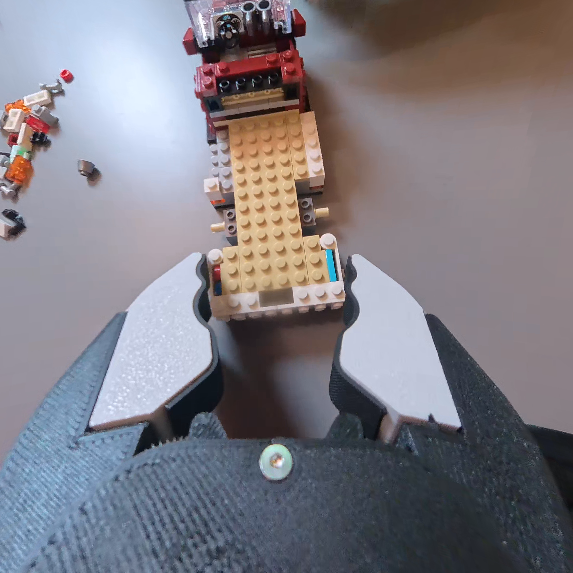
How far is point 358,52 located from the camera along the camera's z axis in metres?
0.177

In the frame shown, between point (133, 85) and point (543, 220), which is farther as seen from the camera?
point (133, 85)

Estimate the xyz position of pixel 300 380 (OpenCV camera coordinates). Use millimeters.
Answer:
(6, 47, 141)

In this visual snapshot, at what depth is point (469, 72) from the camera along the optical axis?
0.170 m

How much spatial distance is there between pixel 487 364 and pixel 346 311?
8.5 centimetres

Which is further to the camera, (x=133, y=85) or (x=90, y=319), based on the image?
(x=133, y=85)

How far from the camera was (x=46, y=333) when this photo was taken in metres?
0.152

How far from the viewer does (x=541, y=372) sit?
0.136m

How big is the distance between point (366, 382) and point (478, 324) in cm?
10.4

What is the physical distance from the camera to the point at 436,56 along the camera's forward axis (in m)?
0.173

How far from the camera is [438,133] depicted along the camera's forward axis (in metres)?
0.163

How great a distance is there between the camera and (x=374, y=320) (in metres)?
0.089

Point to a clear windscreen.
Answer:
[203,17]

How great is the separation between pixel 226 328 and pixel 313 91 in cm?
15.9

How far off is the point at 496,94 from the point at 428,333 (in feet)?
0.573

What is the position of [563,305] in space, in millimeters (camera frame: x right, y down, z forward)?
(137, 9, 141)

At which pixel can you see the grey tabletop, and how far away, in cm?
(463, 167), 15.8 cm

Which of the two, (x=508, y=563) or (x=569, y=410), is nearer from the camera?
(x=508, y=563)

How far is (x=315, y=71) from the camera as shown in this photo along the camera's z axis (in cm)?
17.7
